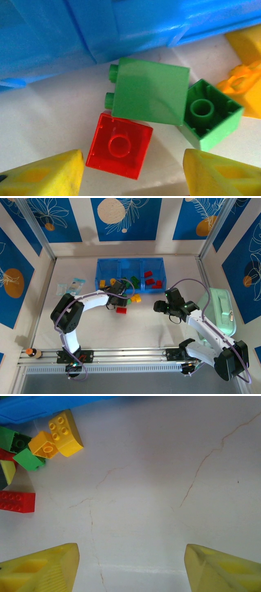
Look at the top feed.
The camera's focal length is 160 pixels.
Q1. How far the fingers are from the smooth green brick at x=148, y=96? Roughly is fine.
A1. 4 centimetres.

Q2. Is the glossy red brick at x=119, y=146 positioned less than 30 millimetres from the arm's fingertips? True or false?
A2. True.

